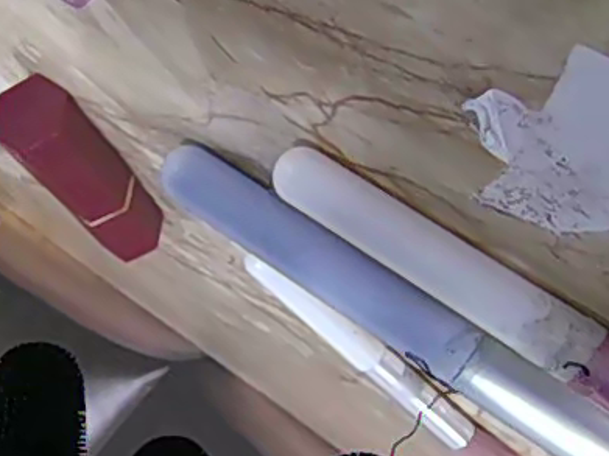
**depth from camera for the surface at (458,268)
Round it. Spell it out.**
Sixteen centimetres

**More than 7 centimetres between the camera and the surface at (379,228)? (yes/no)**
Yes

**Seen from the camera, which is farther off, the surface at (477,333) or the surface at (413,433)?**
The surface at (413,433)

